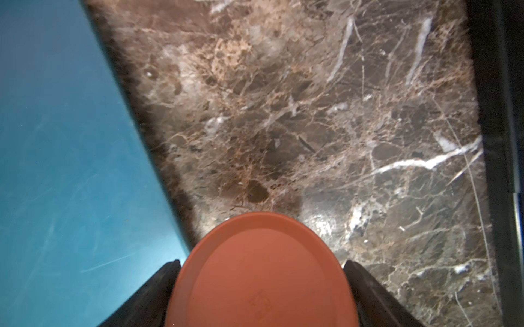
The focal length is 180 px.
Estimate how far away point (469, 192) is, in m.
0.138
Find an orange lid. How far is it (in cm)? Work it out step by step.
Location: (292, 273)
Edges: (181, 269), (342, 269)
Apparent span = 342 - 181 = 161 px
Actual span ≈ 6.8 cm
Depth = focal length × actual span / apparent span = 180 × 6.8 / 161 = 7.6 cm
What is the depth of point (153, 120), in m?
0.130
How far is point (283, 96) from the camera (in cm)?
13.0
